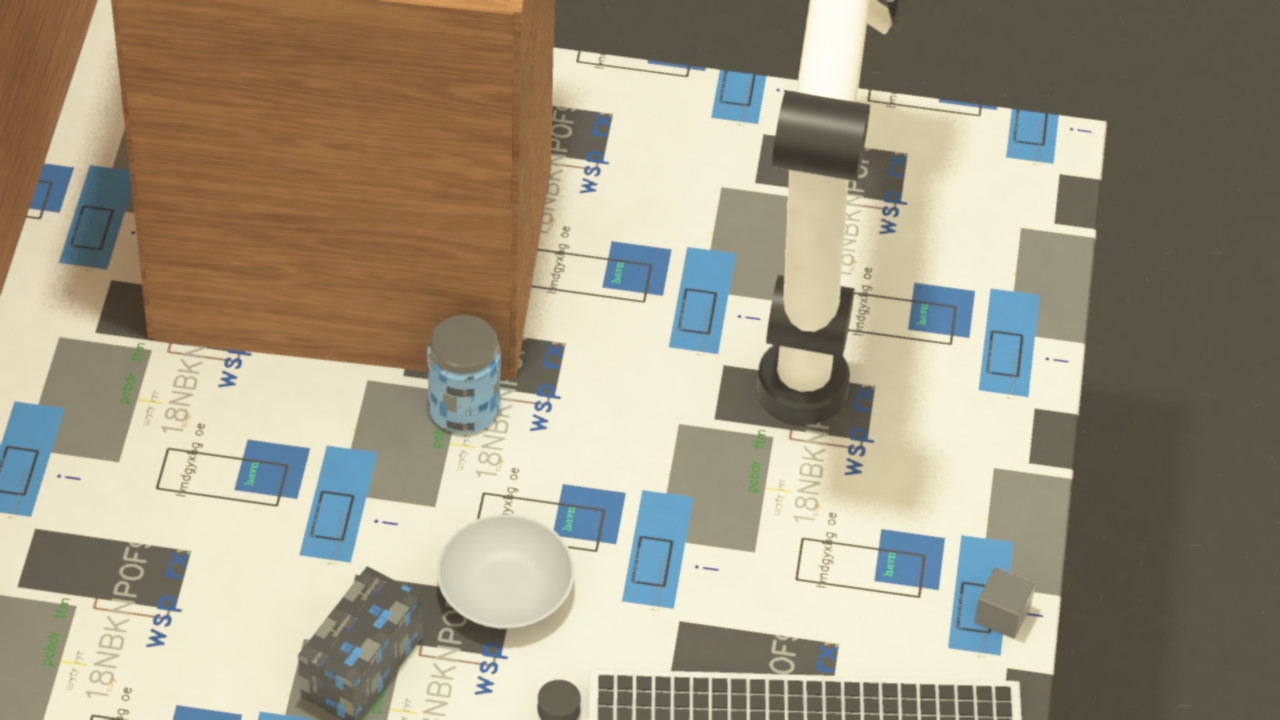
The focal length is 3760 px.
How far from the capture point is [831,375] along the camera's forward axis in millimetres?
3997

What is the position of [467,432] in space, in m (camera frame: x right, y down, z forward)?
(-0.182, 0.076, 3.968)

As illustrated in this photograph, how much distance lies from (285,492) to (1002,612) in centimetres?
75.4

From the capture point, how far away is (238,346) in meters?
4.029

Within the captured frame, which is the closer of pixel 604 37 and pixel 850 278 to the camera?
pixel 850 278

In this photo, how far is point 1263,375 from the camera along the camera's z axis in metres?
4.977

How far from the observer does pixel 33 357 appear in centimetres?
401.9

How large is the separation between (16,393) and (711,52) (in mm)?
1587

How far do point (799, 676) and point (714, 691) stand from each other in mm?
89

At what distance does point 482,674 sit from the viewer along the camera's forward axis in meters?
3.791

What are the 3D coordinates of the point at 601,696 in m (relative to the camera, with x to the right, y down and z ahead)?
(-0.038, 0.336, 3.759)

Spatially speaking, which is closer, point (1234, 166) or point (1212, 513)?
point (1212, 513)

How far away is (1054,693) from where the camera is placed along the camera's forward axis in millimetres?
4656

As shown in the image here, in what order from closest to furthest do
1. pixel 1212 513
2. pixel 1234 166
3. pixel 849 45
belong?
pixel 849 45 < pixel 1212 513 < pixel 1234 166

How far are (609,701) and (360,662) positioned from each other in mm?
254

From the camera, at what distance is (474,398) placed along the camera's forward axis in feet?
12.874

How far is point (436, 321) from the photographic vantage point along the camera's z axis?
155.75 inches
